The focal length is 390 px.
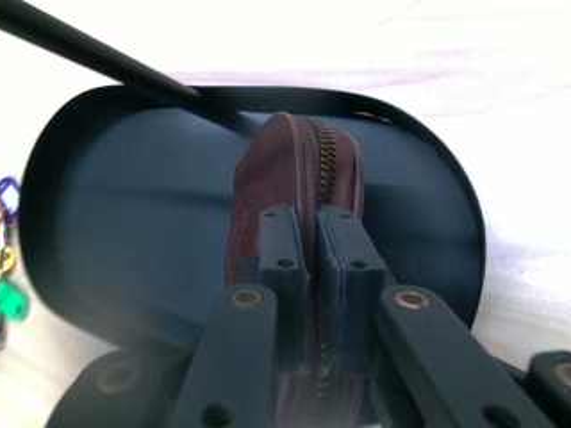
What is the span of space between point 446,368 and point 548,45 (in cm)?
17.2

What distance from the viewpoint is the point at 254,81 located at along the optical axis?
0.755 feet

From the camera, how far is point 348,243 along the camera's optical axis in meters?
0.09

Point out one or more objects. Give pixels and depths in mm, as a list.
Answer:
- brown zipped pouch (295, 170): 118 mm

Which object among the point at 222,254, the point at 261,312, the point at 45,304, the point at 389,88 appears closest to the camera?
the point at 261,312

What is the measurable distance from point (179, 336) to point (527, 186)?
0.20 metres

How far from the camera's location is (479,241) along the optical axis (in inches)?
6.69

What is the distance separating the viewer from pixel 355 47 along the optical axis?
20.5 cm

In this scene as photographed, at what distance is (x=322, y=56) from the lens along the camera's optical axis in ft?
0.70

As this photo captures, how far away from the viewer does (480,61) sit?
0.588 ft

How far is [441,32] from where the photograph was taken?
18.7cm

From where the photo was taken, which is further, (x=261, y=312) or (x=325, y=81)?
(x=325, y=81)

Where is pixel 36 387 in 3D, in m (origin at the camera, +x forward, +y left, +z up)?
(0.284, 0.188, -0.132)

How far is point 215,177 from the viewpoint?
0.23 metres

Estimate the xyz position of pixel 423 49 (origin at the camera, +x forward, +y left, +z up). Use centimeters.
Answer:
(19.0, -6.7, 8.0)

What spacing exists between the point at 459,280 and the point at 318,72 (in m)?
0.13

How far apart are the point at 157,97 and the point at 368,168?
10.9cm

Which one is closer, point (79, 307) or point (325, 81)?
point (325, 81)
